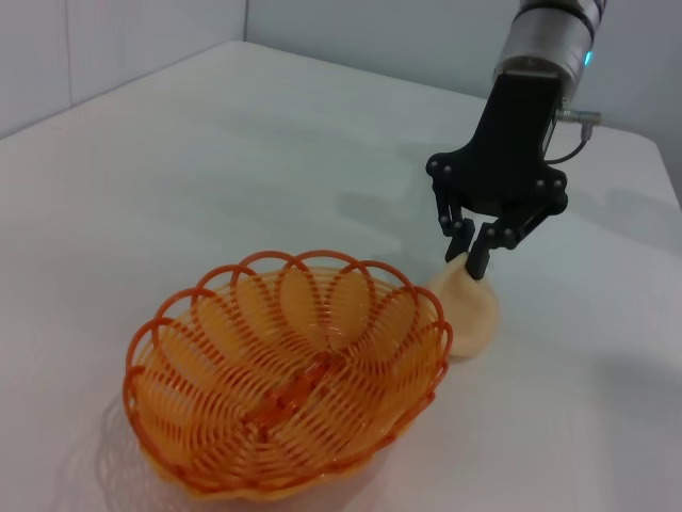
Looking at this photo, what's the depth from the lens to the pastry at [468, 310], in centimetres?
41.7cm
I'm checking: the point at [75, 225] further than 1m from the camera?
no
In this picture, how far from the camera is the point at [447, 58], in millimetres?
886mm
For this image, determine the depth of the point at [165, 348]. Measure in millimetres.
307mm
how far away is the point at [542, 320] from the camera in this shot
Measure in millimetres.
452mm
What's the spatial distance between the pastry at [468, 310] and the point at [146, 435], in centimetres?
22.8cm
